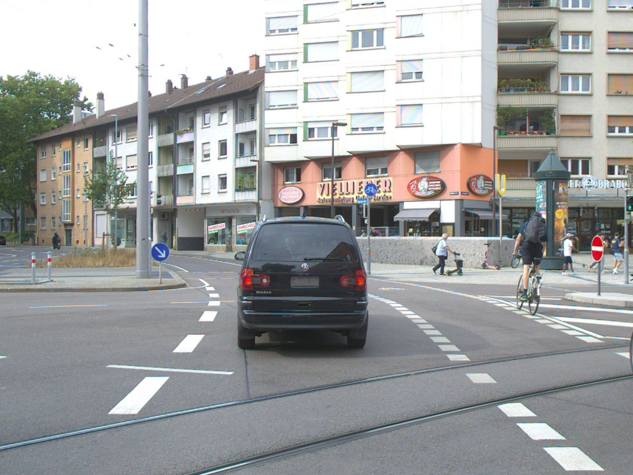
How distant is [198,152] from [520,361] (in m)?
54.6

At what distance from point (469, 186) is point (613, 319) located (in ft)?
101

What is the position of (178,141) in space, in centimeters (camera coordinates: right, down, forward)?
(-1292, -861, 6284)

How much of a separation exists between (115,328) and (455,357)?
211 inches

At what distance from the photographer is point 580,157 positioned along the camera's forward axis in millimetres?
45416

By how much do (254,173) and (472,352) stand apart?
4865 centimetres

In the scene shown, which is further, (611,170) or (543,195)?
(611,170)

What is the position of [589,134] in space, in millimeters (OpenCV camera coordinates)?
(18892, -6828, 45418)

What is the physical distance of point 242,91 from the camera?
54388 millimetres

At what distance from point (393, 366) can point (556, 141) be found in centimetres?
4059

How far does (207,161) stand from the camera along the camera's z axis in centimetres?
5943

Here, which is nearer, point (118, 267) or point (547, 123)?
point (118, 267)

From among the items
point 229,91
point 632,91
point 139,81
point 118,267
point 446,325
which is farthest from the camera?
point 229,91

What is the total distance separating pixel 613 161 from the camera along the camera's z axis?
4538cm

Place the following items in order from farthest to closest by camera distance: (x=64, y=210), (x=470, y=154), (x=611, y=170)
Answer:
(x=64, y=210), (x=611, y=170), (x=470, y=154)

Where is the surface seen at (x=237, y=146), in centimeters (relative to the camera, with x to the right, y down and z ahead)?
(-664, -734, 5647)

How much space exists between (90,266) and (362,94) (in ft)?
74.0

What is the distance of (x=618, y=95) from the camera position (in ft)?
148

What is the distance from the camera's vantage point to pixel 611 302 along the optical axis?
14.4 meters

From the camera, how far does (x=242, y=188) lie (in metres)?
55.7

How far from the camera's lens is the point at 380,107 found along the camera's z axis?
149 feet

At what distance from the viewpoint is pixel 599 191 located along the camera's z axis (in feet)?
149

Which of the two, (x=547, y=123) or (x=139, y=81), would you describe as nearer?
(x=139, y=81)
